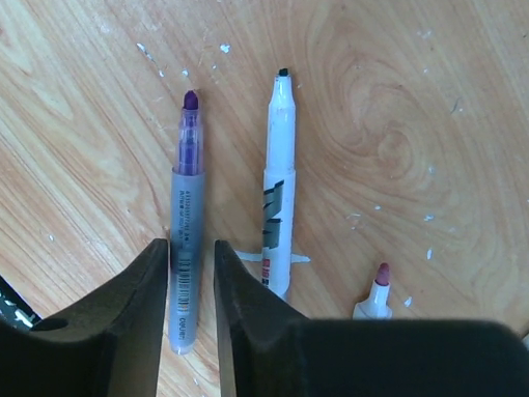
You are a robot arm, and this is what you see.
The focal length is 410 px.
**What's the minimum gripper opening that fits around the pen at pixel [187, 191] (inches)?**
0.4in

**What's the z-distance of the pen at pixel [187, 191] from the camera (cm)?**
13.6cm

